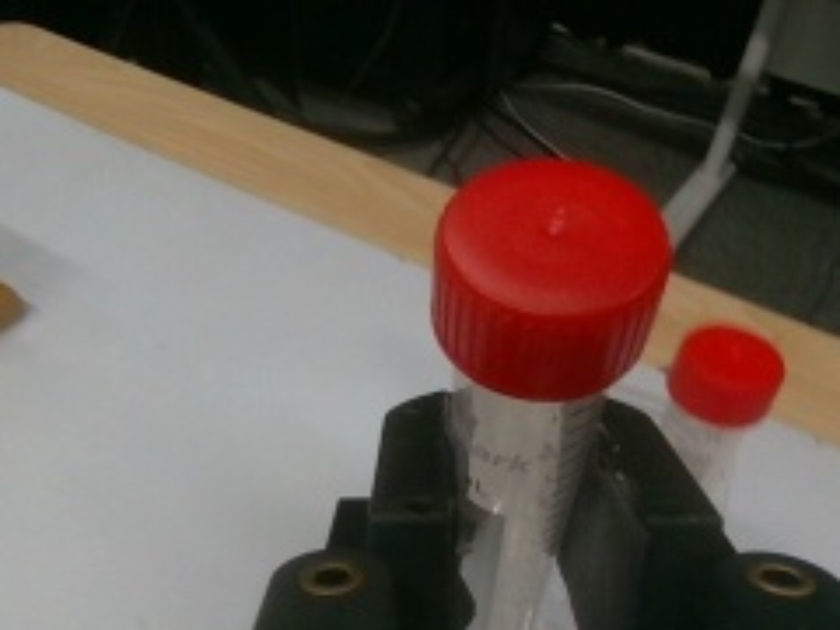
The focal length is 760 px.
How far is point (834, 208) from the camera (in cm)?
158.9
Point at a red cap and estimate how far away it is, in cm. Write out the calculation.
Position in the image: (554, 236)
Edges: (553, 162), (553, 400)
Span in pixels = 400 - 162 = 238 px
Real span ≈ 1.7 cm
Depth = focal length × real span / span in pixels = 760 × 1.7 / 238 = 5.4 cm
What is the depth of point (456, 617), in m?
0.08
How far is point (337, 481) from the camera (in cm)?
27.7
